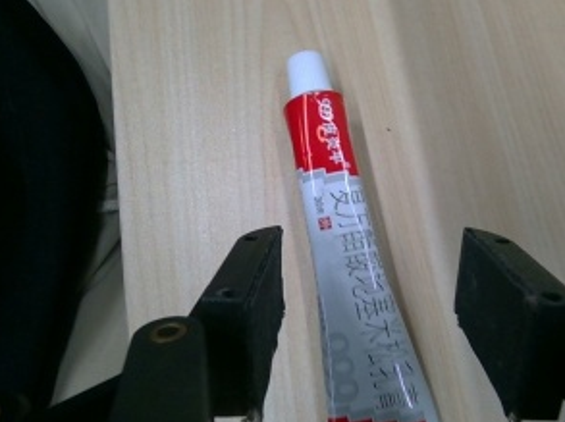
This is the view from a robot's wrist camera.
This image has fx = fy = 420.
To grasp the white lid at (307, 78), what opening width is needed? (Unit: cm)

1.3 cm, roughly.

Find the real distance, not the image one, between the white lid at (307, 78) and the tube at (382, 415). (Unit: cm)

Around 10.7 cm.

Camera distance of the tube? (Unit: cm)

About 12.0 cm from the camera.

